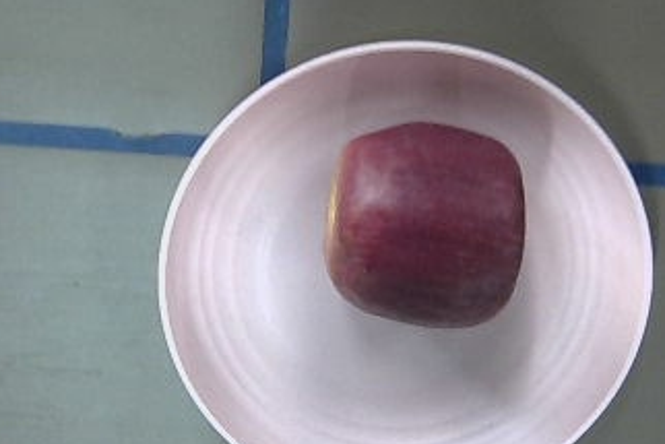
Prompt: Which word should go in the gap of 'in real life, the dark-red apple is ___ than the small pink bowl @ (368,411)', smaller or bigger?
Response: smaller

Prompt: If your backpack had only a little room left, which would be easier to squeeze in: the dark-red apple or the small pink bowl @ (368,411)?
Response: the dark-red apple

